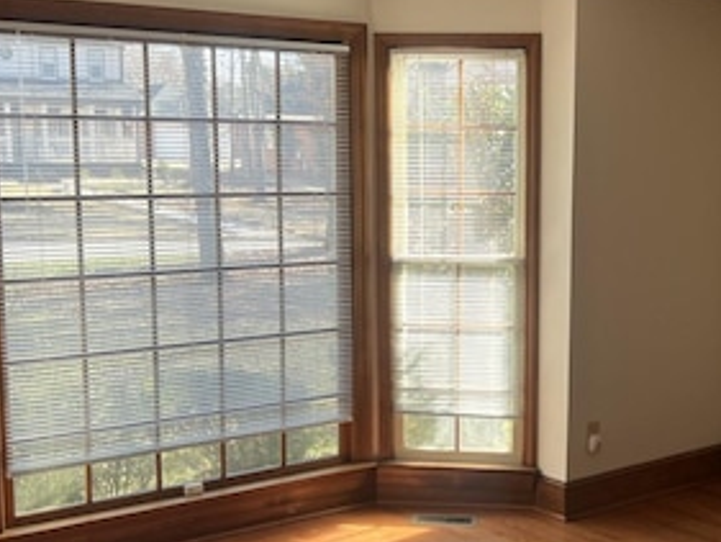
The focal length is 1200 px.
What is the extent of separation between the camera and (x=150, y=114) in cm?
487

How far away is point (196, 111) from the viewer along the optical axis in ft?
16.3

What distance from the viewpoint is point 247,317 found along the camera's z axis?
521cm

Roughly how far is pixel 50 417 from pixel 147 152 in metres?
1.09

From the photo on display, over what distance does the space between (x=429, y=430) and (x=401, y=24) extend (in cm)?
183

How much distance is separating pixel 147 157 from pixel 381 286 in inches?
47.9

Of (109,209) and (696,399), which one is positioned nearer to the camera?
(109,209)

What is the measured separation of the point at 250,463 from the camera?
5.31m

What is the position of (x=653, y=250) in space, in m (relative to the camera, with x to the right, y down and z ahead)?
(1.35, -0.10, 5.45)

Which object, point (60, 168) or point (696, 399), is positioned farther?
point (696, 399)

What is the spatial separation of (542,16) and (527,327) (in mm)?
1365

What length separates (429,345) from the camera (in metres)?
5.50

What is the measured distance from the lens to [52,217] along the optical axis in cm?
471

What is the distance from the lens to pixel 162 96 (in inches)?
193

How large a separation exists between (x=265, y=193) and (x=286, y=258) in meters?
0.30

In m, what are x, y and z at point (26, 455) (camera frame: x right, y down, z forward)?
(-1.26, 0.71, 4.73)

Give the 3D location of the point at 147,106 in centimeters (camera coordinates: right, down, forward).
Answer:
(-82, -64, 487)

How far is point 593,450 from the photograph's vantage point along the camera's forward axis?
17.5 feet

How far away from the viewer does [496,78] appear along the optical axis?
532 centimetres

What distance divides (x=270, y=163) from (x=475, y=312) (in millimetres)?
1125
